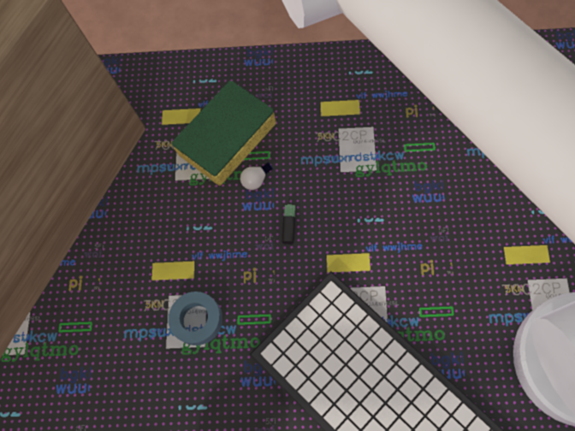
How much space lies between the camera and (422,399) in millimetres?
617

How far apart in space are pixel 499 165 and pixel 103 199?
513 millimetres

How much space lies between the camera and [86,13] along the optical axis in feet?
5.861

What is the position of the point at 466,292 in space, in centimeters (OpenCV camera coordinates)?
(20.4, 8.7, 66.8)

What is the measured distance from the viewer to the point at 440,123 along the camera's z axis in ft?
2.439

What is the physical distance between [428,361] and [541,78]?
36.6 cm

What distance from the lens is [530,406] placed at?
24.39 inches

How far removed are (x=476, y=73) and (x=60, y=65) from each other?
0.403 metres

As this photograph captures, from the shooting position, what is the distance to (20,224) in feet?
2.071

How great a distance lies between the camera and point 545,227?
0.684 metres

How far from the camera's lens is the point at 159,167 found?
0.759 metres

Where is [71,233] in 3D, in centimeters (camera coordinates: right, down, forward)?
(-25.6, 2.1, 72.2)

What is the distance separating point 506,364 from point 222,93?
0.461m

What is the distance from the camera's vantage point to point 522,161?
0.365 m

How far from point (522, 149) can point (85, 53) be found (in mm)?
447

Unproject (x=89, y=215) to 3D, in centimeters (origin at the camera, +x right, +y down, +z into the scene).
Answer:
(-24.1, 0.1, 74.3)

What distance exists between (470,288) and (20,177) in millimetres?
490

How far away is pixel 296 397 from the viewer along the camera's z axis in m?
0.634
